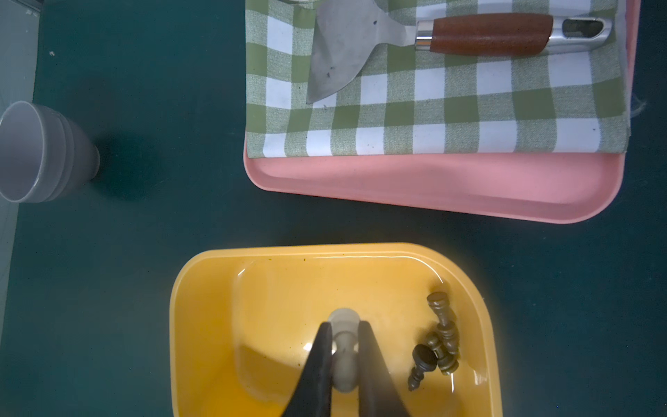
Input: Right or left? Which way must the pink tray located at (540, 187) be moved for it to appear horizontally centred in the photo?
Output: left
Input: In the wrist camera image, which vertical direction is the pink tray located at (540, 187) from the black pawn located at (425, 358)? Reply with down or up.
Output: up
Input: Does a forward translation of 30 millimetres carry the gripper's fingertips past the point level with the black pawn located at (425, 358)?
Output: no
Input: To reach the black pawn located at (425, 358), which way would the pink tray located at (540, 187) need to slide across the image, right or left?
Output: left
